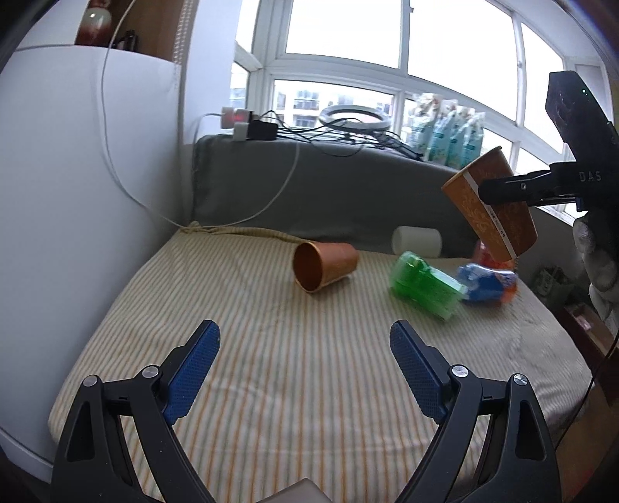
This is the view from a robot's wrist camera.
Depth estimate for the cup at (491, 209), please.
approx. 13.9 centimeters
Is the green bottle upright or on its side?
It is lying on its side.
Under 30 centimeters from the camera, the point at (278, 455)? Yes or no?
yes
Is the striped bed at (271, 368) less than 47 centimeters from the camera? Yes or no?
yes
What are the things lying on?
They are lying on a cream cloth with thin stripes, in a room with large windows.
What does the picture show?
A robot's gripper reaches over a striped cloth surface with a few cups and bottles near the back, while another gripper holds a brown cup at the right.
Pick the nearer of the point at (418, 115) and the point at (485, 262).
the point at (485, 262)
